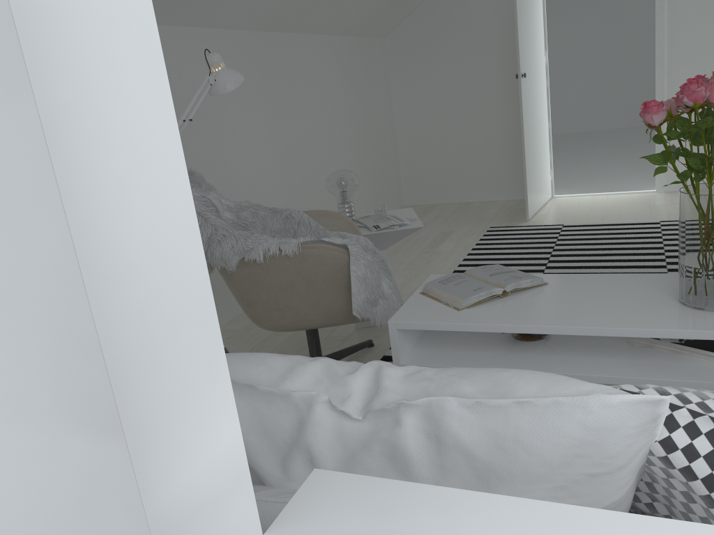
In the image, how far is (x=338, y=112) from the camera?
4947 mm

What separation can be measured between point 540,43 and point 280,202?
2.71 m

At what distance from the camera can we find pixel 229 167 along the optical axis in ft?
11.8

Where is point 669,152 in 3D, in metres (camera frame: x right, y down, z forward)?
(0.79, -0.29, 1.57)

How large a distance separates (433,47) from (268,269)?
164 inches

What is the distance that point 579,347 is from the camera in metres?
1.81

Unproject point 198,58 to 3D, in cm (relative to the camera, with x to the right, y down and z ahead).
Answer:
(-86, -114, 336)

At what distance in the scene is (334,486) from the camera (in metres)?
0.43

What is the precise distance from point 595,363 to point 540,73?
407cm

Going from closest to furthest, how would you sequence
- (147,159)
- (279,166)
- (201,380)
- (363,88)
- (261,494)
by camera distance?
(147,159) → (201,380) → (261,494) → (279,166) → (363,88)

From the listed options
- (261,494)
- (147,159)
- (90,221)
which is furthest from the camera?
(261,494)

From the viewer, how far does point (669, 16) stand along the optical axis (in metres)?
4.95

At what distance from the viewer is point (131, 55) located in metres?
0.29

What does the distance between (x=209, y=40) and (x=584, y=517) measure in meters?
3.53

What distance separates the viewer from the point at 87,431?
0.19m

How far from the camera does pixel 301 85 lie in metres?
4.40

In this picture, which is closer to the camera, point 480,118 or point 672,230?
point 672,230

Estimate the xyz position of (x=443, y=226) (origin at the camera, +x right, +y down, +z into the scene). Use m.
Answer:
(0.73, -0.35, 5.20)

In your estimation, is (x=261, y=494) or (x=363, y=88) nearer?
(x=261, y=494)

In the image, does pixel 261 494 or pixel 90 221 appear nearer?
pixel 90 221

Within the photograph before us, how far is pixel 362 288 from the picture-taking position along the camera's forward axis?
2.25 m

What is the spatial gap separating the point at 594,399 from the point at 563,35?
11.1 m

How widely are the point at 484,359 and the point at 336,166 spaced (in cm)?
331
